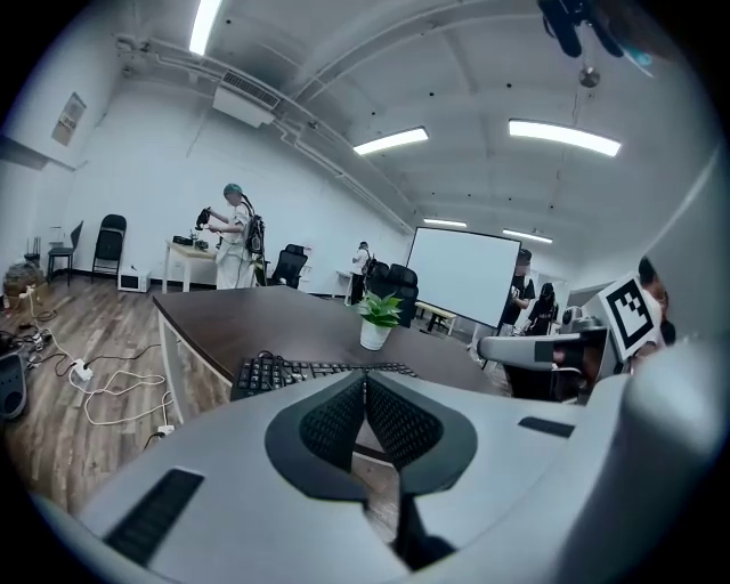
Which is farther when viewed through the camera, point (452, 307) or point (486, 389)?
point (452, 307)

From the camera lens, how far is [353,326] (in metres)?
0.749

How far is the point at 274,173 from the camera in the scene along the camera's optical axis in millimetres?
2655

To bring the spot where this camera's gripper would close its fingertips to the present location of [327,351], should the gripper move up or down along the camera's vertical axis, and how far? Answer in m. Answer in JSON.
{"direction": "down", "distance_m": 0.133}

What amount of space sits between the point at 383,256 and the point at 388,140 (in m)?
3.815

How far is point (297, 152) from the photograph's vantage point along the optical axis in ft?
9.173

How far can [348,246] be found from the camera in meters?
4.451

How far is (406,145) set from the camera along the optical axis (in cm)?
290.1

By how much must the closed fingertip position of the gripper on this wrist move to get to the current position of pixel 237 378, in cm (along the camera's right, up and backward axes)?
(-22.2, -10.3, -13.2)

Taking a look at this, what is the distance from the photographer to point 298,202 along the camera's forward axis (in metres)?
3.179

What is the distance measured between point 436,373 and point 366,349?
24.6 centimetres

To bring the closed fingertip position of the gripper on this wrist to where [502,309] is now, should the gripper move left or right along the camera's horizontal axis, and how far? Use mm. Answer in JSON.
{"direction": "right", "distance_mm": 1323}

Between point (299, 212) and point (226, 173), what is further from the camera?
point (299, 212)

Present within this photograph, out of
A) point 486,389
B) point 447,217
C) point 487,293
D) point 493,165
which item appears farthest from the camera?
point 447,217

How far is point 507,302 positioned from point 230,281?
2.735 m

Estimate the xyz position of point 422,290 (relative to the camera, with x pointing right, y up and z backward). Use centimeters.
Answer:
(70.5, -2.3, -193.2)

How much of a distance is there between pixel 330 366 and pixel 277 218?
336.7cm

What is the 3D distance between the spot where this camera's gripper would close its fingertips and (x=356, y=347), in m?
0.480

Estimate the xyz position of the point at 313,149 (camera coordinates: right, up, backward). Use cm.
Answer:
(-84.5, 242.6, -249.7)

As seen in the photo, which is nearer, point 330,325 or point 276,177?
point 330,325

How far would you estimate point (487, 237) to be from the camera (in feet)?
4.918

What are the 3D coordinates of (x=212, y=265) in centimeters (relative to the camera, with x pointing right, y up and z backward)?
(-242.1, 37.7, -229.8)

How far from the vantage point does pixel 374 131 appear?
2.647 m

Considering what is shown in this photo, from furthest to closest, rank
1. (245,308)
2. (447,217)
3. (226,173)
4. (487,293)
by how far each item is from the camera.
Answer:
(447,217) → (226,173) → (487,293) → (245,308)

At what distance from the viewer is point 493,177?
2.823 m

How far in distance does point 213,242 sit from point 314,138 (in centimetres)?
259.7

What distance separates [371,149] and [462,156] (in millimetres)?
1982
